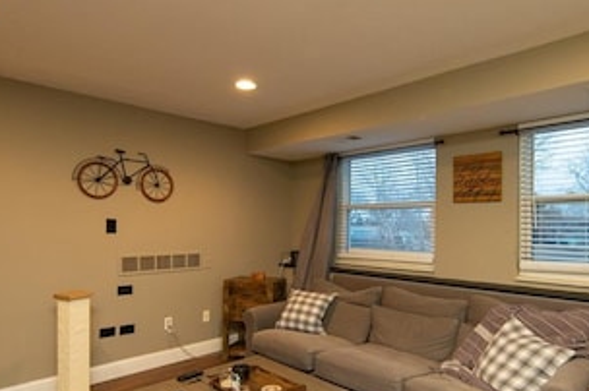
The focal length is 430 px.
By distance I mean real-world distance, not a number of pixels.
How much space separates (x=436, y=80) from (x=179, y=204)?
2.56 metres

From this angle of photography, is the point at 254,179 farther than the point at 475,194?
Yes

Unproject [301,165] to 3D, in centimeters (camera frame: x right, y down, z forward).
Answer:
(11, -33, 503)

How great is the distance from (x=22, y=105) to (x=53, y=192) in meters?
0.66

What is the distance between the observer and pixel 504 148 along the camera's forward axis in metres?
3.16

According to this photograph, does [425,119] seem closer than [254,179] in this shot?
Yes

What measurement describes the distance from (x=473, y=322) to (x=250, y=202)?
8.58ft

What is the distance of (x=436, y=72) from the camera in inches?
112

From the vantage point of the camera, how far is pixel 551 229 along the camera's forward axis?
2.91 m

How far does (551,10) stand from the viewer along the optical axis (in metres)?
1.99

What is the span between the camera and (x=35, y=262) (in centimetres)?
332

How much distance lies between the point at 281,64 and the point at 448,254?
2.00 meters

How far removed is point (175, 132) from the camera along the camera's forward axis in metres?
4.14

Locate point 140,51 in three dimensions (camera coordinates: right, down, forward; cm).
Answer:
(-89, -83, 265)

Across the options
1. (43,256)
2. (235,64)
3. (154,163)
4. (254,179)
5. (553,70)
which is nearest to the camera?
(553,70)

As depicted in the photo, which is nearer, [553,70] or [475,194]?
[553,70]

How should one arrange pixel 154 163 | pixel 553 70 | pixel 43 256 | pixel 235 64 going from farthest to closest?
pixel 154 163, pixel 43 256, pixel 235 64, pixel 553 70

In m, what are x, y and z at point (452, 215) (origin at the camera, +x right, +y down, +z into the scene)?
(1.32, 0.18, 3.43)

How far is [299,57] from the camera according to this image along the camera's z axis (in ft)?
8.73

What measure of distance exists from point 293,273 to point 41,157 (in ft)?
8.64

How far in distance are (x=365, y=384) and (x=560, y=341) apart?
3.89 ft

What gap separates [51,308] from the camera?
3378 mm

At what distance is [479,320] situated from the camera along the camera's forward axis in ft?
9.54
